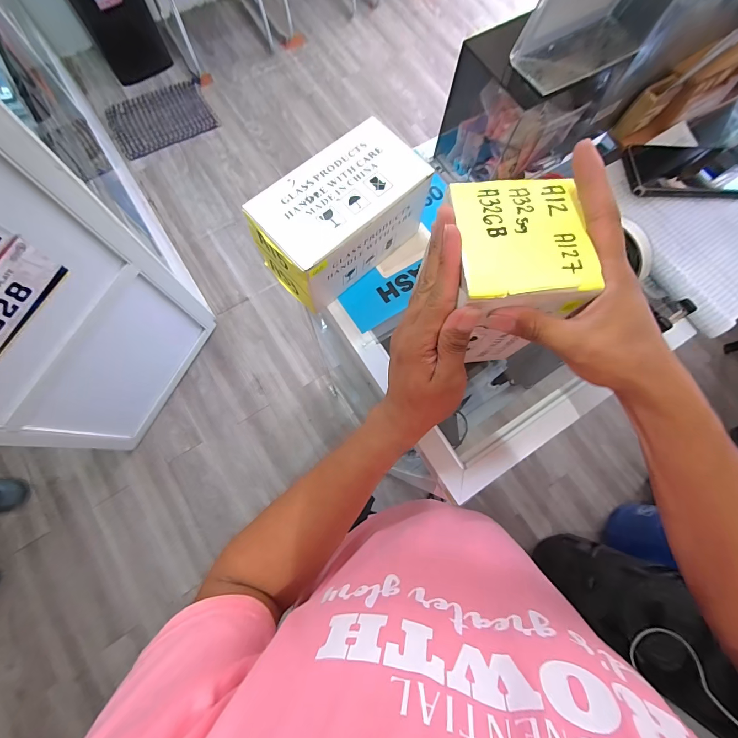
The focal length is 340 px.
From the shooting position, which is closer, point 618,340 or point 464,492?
point 618,340

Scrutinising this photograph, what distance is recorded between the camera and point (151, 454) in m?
1.325

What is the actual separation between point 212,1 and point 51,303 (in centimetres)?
199.1

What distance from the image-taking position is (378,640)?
0.663 feet

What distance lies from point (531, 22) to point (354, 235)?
23.5 cm

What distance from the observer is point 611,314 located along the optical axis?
0.763ft

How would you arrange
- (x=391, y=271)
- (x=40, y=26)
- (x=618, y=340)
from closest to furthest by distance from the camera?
(x=618, y=340)
(x=391, y=271)
(x=40, y=26)

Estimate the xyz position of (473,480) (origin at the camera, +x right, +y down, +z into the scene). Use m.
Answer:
(0.111, 0.119, 0.360)

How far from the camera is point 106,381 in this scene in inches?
42.24

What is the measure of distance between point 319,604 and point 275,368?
1260mm

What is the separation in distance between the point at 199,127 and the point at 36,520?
1.826 m

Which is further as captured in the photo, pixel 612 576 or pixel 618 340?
pixel 612 576

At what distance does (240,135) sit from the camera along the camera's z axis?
1.696 meters

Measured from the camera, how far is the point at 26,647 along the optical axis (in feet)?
3.566

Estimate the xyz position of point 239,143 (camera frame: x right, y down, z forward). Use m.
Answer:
(-0.651, -1.136, 1.701)

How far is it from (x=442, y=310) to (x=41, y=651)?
1.682 meters

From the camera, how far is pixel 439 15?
1788mm

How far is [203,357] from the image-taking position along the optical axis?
143.2cm

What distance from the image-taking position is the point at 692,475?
0.250m

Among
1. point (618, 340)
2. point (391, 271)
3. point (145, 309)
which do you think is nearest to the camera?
point (618, 340)

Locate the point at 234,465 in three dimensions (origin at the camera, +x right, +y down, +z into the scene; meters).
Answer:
(-0.542, 0.387, 1.360)

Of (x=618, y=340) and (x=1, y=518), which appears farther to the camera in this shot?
(x=1, y=518)

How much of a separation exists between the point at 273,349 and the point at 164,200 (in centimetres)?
94.2
